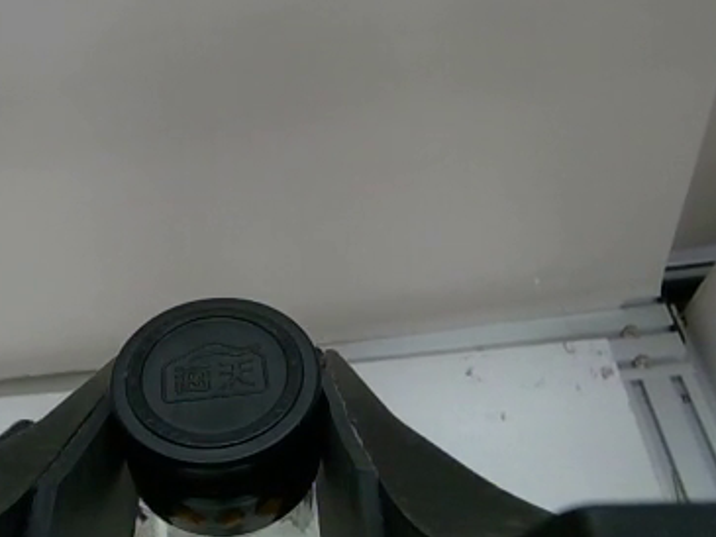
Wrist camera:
Does pixel x=656, y=2 fall at a range of less than 20 centimeters from the camera?
Answer: no
Estimate the camera's range to pixel x=473, y=418. Report lengths in cm. Leave out the unit.
Answer: 61.6
Please tell me the depth of pixel x=24, y=261 as seen from the camera. Report lengths in cm. Leave out the unit.
Answer: 58.5
How much more depth does pixel x=197, y=236 have than pixel x=218, y=79 in cm? Leave out the unit.
Answer: 9.6
What is the distance between pixel x=656, y=2 and pixel x=473, y=418, measured point to point in cm? Leave out the unit.
Answer: 31.7
